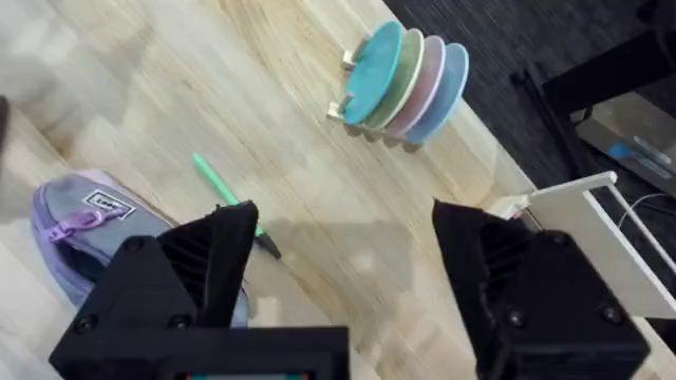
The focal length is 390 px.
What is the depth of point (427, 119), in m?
0.384
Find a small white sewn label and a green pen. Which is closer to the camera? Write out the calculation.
Small white sewn label: at (99, 200), depth ≈ 34.7 cm
Green pen: at (264, 241), depth ≈ 42.3 cm
Comparison: 34.7 < 42.3
Answer: small white sewn label
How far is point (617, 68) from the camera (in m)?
1.167
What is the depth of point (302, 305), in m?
0.431
